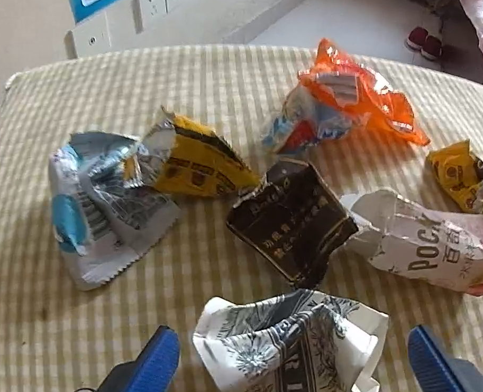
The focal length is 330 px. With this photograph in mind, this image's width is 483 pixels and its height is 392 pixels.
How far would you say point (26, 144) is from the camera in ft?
0.727

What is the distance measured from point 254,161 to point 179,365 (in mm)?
129

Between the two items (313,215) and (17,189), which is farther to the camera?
(17,189)

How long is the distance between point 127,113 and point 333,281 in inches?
7.50

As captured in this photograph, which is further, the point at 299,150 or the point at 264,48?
the point at 264,48

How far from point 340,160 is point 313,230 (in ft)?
0.275

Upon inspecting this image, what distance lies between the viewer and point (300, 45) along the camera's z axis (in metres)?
1.147

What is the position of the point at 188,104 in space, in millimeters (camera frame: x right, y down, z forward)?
(-41, -70, 241)

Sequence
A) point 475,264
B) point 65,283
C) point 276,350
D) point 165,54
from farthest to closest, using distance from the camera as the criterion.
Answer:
point 165,54
point 65,283
point 475,264
point 276,350

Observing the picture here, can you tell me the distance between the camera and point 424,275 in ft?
0.474

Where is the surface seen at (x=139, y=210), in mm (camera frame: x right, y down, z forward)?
(-55, 6, 168)

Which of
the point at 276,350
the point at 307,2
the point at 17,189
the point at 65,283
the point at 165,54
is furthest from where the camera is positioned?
the point at 307,2

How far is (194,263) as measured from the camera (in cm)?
17.0

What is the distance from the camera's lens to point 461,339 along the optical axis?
14.4 centimetres

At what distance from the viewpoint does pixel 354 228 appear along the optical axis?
0.144m

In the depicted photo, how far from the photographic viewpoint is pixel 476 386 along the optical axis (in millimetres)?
57

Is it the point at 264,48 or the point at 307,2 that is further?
the point at 307,2

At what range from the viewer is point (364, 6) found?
1.488 m

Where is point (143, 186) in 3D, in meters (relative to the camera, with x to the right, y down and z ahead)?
(-0.053, -0.006, 0.170)

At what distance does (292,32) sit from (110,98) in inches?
45.62

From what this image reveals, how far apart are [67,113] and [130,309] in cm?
17.6

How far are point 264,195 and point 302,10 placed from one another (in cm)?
151.3

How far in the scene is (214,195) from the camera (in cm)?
18.8
